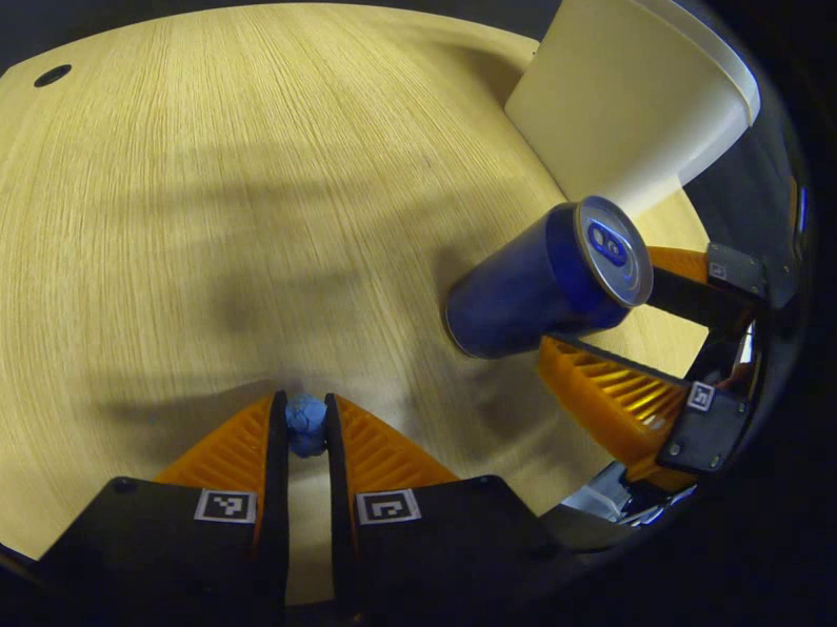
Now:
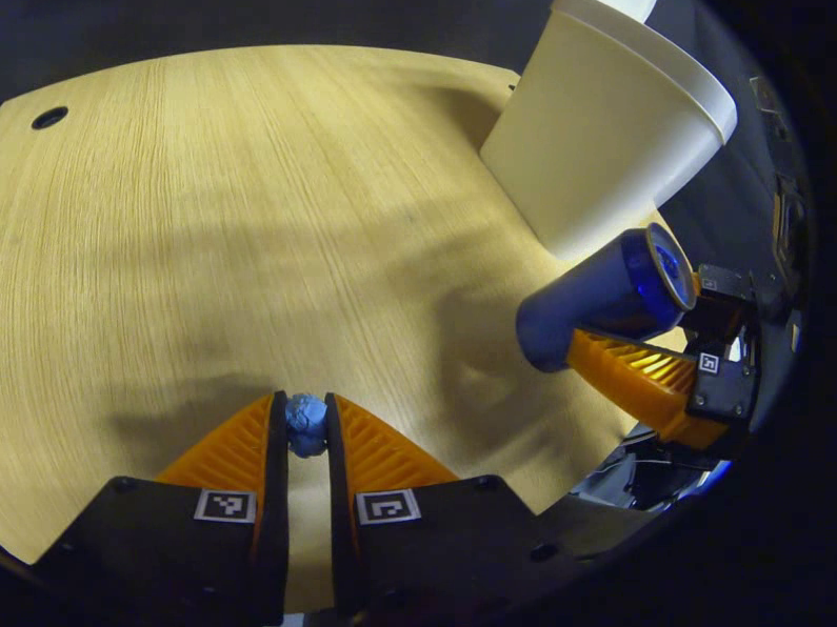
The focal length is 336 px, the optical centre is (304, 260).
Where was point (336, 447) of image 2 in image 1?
on the gripper
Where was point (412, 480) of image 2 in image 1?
on the gripper
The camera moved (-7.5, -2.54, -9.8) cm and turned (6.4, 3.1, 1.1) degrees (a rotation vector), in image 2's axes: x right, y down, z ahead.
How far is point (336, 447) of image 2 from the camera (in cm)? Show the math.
Same point in image 1: it moves with the camera, so can't triangulate
Estimated depth ≈ 8.5 cm
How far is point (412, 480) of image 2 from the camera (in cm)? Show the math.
Same point in image 1: it moves with the camera, so can't triangulate
Estimated depth ≈ 6.9 cm
